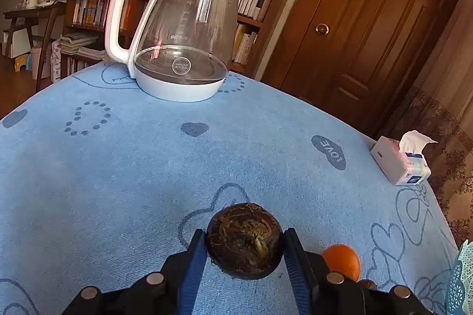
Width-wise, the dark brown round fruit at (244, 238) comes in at 4 centimeters.
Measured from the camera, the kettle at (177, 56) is 26 centimeters away.
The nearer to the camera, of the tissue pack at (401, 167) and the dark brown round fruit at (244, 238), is the dark brown round fruit.
